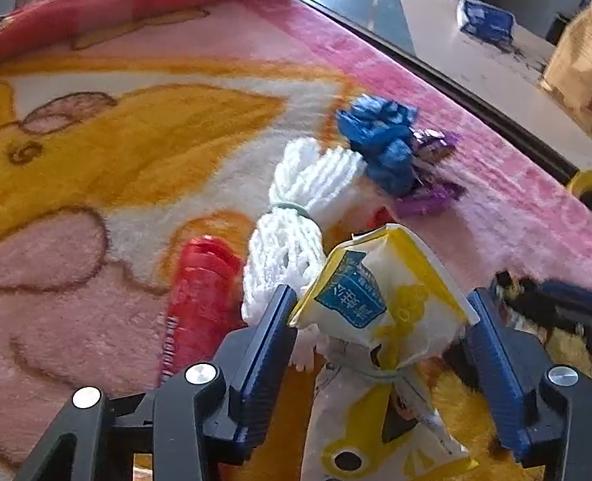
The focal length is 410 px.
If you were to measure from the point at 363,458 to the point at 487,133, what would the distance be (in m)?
0.309

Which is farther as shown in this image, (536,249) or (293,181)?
(536,249)

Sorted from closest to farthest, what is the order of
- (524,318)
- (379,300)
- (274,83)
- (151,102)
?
(379,300)
(524,318)
(151,102)
(274,83)

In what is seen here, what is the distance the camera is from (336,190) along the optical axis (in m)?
0.200

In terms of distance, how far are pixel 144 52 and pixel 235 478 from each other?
34.6 cm

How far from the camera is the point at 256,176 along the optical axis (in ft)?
0.828

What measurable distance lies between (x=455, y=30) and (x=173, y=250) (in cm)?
96.7

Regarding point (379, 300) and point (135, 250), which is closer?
point (379, 300)

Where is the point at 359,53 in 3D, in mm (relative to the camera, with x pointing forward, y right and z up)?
(383, 61, 193)

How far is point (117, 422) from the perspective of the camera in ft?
0.244

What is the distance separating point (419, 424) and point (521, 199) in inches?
8.98

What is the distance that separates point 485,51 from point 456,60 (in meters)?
0.148

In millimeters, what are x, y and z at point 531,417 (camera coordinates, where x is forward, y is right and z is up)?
(62, 42, -35)

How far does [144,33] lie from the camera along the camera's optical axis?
356 millimetres

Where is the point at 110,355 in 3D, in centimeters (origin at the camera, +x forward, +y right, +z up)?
(17.0, -8.9, -5.4)

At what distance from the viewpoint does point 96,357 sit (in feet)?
0.552

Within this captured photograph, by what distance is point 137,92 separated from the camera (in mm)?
292

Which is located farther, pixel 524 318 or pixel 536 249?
pixel 536 249

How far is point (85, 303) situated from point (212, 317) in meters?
0.079

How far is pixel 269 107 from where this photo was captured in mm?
300

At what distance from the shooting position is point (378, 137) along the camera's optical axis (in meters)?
0.245

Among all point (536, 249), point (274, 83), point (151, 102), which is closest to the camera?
point (536, 249)

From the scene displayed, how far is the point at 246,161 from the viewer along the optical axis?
25.9cm
